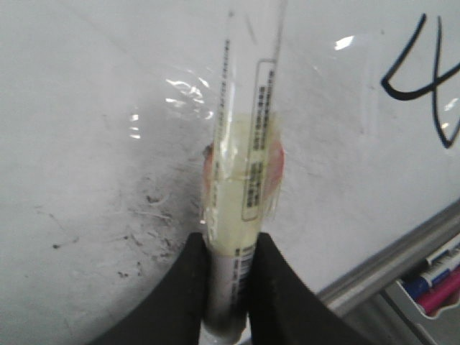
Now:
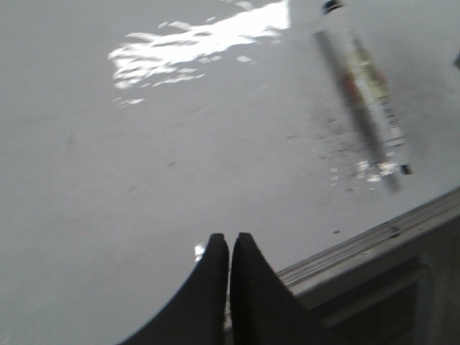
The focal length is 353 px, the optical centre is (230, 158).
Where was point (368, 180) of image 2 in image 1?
hidden
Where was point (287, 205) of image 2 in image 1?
out of view
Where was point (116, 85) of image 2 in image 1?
out of view
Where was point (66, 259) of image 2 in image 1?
out of view
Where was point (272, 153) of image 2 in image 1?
[10, 285]
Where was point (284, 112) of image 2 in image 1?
[42, 197]
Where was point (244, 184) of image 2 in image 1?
out of view
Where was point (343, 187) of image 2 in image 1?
hidden
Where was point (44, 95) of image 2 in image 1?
out of view
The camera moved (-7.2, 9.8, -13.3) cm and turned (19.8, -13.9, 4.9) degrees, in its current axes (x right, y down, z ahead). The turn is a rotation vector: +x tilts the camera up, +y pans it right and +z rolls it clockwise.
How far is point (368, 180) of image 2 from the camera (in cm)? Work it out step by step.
Same point in image 1: hidden, so can't triangulate
Depth ≈ 26.3 cm
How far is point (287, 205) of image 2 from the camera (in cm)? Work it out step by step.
Same point in image 1: out of view, so can't triangulate
Depth ≈ 24.5 cm
